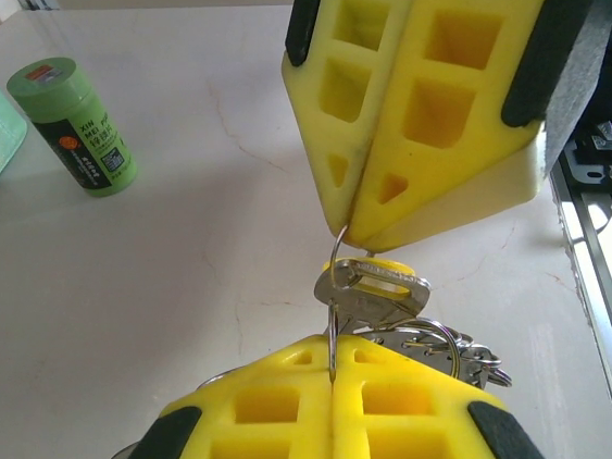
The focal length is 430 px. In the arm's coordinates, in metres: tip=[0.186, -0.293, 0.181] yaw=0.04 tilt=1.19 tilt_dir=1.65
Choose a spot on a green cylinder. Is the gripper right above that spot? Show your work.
Green cylinder: pixel (52, 89)
Spot straight below the gripper: below the picture
Offset right in the picture ~ -0.200 m
Offset up in the picture ~ 0.219 m
Picture right, in the arm's axes = (cos(yaw), sin(yaw)) = (cos(0.04), sin(0.04)) = (0.999, 0.040)
Picture up, in the arm's axes = (-sin(yaw), cos(yaw)) = (-0.040, 0.999)
Move = offset right * picture right + offset up * picture up = -0.200 * (0.999, 0.040) + 0.219 * (-0.040, 0.999) = (-0.209, 0.211) m
Target = tip + move = (0.186, -0.293) + (-0.209, 0.211) = (-0.023, -0.082) m
Length of the move = sqrt((-0.209)**2 + 0.211**2) = 0.297 m
Lined up (within 0.02 m)? 0.297 >= 0.02, so no
